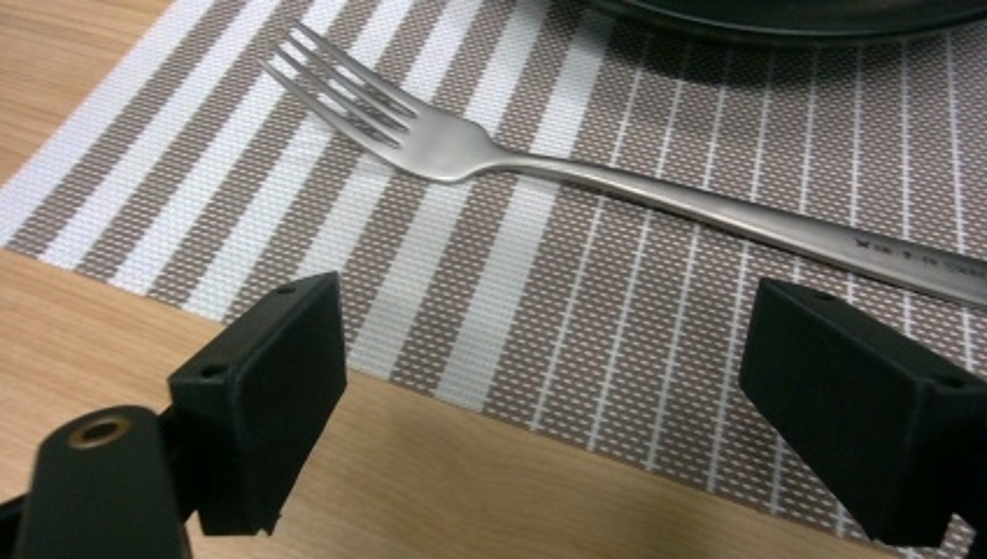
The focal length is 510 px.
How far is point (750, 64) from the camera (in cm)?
15.6
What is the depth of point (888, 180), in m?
0.136
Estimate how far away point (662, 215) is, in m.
0.133
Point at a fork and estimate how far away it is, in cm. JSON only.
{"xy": [559, 168], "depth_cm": 13.5}
